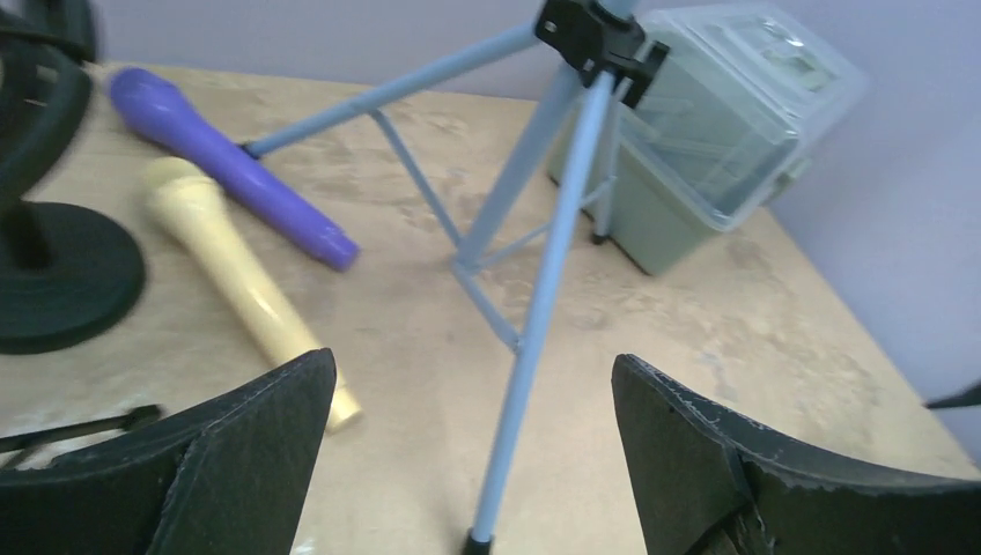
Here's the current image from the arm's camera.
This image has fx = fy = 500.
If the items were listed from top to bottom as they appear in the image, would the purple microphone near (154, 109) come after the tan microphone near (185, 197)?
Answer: no
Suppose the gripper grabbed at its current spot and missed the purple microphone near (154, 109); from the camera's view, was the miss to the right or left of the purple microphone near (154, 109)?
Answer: right
